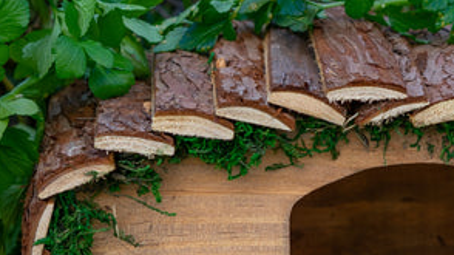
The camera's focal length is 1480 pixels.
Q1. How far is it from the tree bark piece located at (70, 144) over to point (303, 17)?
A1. 7.5 in

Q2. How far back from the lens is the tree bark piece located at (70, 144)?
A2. 39.4 in

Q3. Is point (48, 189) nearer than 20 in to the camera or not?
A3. no

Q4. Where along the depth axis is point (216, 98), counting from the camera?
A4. 38.8 in

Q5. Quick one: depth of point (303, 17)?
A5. 41.4 in

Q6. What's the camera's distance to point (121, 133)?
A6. 38.5 in

